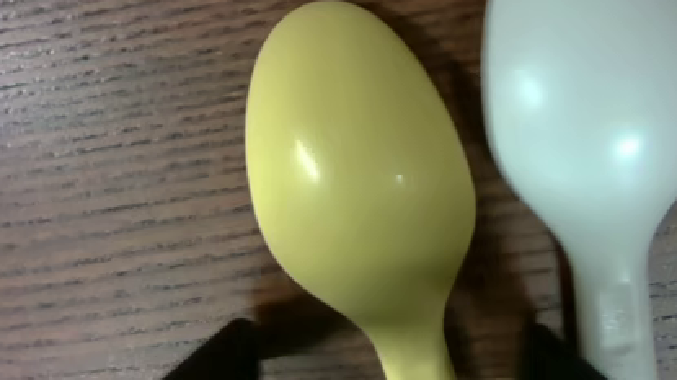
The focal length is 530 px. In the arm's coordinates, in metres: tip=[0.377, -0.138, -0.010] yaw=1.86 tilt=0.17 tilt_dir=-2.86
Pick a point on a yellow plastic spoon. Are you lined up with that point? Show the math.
Yellow plastic spoon: pixel (356, 163)
Where the gripper would land: (385, 347)
Gap right in the picture ≈ -0.003 m
Gap up in the picture ≈ 0.038 m
Picture right, in the arm's axes = (cos(yaw), sin(yaw)) = (cos(1.86), sin(1.86)) = (-0.285, 0.958)
Picture up, in the arm's axes = (-sin(yaw), cos(yaw)) = (-0.958, -0.285)
Move = gap right · picture right + gap up · picture up = -0.003 · (-0.285, 0.958) + 0.038 · (-0.958, -0.285) = (-0.036, -0.014) m
New position = tip + move = (0.377, -0.138) + (-0.036, -0.014) = (0.341, -0.152) m
Distance to move = √((-0.036)² + (-0.014)²) = 0.039 m
Lined up (within 0.02 m)? 0.039 ≥ 0.02, so no
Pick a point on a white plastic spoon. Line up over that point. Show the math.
White plastic spoon: pixel (604, 75)
Where the gripper would land: (385, 347)
Gap right in the picture ≈ 0.029 m
Gap up in the picture ≈ 0.051 m
Picture right, in the arm's axes = (cos(yaw), sin(yaw)) = (cos(1.86), sin(1.86)) = (-0.285, 0.958)
Picture up, in the arm's axes = (-sin(yaw), cos(yaw)) = (-0.958, -0.285)
Move = gap right · picture right + gap up · picture up = 0.029 · (-0.285, 0.958) + 0.051 · (-0.958, -0.285) = (-0.057, 0.013) m
New position = tip + move = (0.377, -0.138) + (-0.057, 0.013) = (0.320, -0.125) m
Distance to move = √((-0.057)² + 0.013²) = 0.058 m
Lined up before moving (within 0.02 m)? 0.058 ≥ 0.02, so no
